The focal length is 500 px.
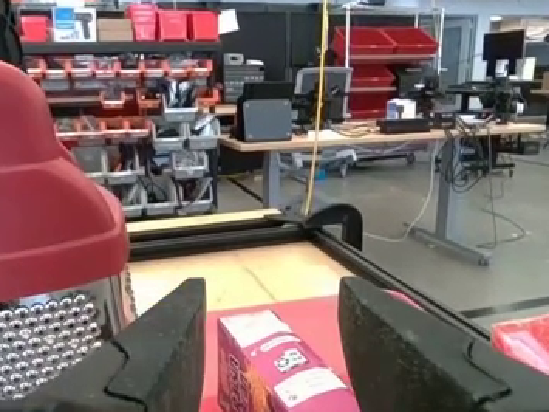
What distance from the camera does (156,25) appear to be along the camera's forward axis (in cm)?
210.5

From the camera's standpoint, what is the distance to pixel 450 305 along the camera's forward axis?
7.797ft

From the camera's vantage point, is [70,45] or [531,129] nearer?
[70,45]

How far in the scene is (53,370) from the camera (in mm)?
156

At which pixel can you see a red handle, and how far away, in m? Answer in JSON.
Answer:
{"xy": [0, 186], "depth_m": 0.138}

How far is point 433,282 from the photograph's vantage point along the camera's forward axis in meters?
2.619

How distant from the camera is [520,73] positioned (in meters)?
4.844

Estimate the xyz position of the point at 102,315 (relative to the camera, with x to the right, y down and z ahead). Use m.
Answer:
(-0.059, 0.037, 0.164)

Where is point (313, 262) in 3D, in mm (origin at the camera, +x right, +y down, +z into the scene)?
(48, 74, 663)

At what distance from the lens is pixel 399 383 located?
0.256ft

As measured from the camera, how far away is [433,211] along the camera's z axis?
12.061 feet

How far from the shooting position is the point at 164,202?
7.438 feet

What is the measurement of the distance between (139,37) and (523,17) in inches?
204.89

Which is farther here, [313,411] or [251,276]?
[251,276]

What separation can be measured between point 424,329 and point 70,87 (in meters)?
2.273

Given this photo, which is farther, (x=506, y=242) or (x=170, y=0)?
(x=170, y=0)

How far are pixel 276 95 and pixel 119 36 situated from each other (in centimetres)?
73.4

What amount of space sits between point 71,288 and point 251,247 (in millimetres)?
560
